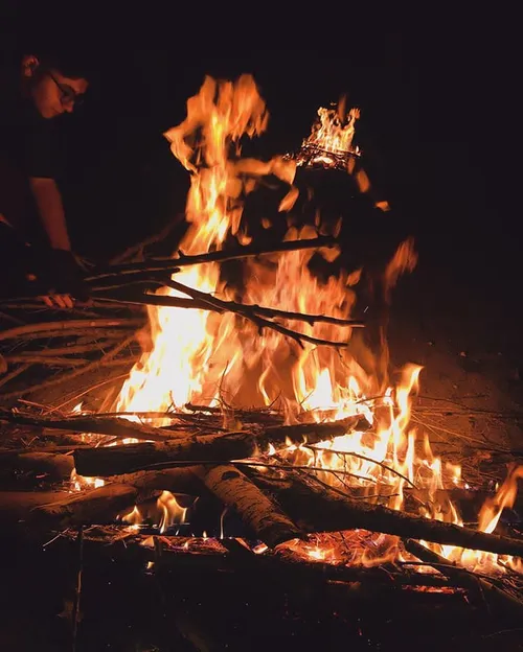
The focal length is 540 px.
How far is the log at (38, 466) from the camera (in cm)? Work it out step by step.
Edge pixels: (2, 462), (74, 468)
Real span ≈ 39.1 cm
Span in pixels = √((74 − 2)² + (468 − 462)²) = 72 px
Distance from the camera = focal length × real span / span in pixels = 540 × 39.1 / 72 = 293.2 cm
